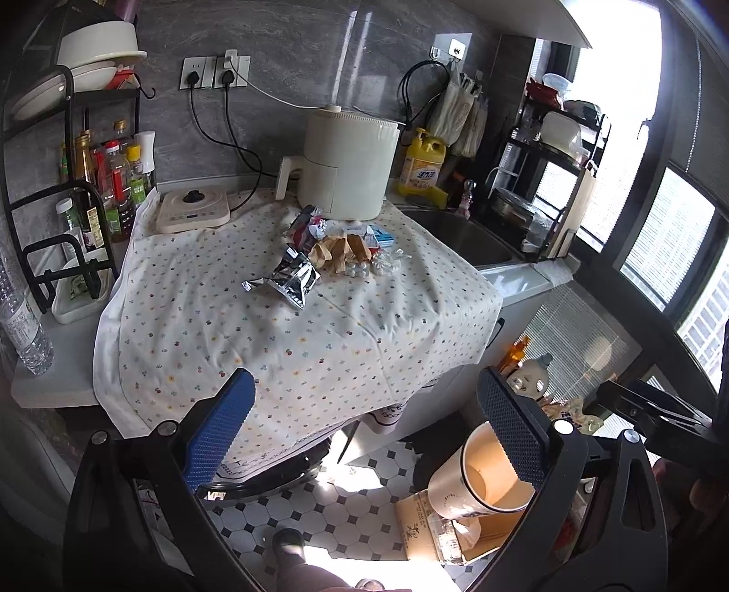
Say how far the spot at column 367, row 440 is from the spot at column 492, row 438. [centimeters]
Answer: 44.1 cm
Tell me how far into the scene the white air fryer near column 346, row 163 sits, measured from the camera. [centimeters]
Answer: 56.5 cm
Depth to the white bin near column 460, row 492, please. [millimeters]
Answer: 458 mm
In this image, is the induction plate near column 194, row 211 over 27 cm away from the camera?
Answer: yep
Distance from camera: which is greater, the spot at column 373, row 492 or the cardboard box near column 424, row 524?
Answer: the spot at column 373, row 492
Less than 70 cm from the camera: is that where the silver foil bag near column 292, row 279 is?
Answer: yep
